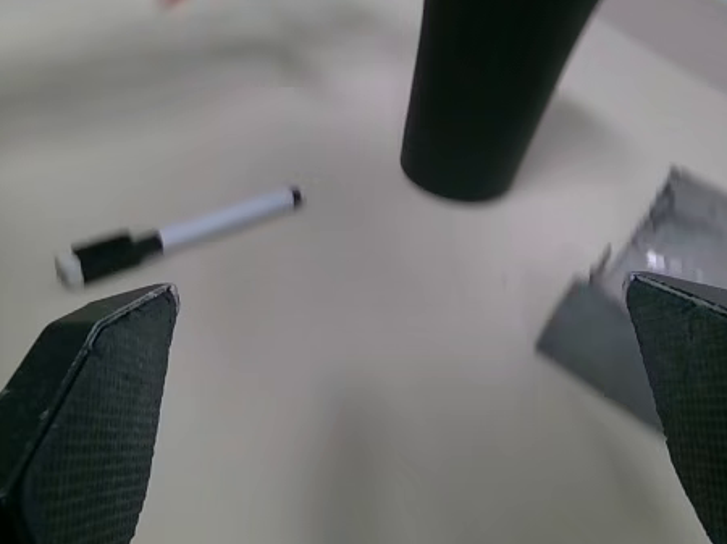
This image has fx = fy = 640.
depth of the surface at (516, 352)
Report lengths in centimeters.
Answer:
24.8 centimeters.
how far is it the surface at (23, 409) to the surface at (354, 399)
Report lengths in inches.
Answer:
6.4 inches.
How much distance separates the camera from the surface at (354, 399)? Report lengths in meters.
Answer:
0.218 meters.
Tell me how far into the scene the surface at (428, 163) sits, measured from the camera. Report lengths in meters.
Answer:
0.301 meters.
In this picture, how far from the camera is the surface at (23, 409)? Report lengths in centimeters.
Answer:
6.1 centimeters.
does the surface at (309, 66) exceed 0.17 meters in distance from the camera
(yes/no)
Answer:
Yes.
